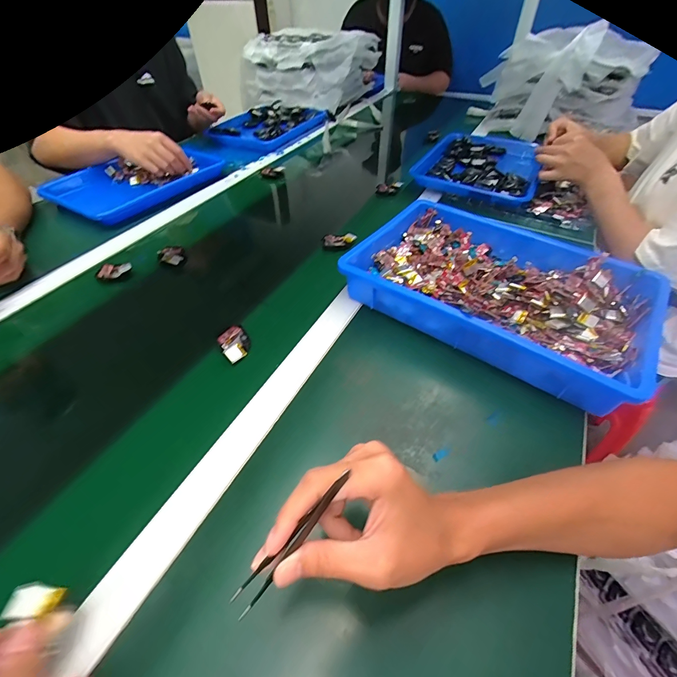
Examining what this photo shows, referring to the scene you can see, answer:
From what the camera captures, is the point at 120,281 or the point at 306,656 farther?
the point at 120,281

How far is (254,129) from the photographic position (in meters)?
1.051

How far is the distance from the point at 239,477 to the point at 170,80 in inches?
46.77

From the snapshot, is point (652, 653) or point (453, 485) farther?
point (652, 653)

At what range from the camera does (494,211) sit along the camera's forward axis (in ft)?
2.397

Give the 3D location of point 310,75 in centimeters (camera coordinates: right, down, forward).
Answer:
(-8.4, -78.6, 106.1)

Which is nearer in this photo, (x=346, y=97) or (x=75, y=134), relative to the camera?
(x=75, y=134)

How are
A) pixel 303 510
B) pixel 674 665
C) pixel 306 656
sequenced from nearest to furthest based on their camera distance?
pixel 303 510 < pixel 306 656 < pixel 674 665

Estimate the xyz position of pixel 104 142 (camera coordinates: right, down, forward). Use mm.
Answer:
(-492, -412, 747)

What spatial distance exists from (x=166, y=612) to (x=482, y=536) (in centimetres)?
24.3

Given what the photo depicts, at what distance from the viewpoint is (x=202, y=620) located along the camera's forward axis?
27.1cm

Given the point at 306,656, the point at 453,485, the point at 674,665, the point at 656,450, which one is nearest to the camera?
the point at 306,656

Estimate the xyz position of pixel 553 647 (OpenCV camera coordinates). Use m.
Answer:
(0.159, 0.229, 0.263)

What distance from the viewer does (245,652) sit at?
25.7cm

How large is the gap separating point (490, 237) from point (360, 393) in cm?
36.2

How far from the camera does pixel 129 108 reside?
95.7cm

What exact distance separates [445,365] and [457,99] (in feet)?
4.243

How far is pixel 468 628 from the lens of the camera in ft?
0.911

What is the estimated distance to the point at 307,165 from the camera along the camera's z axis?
1253mm

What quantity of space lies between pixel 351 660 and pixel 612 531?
0.222 m

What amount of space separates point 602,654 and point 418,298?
0.686m

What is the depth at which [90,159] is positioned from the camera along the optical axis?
0.779m

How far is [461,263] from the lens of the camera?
1.626 feet
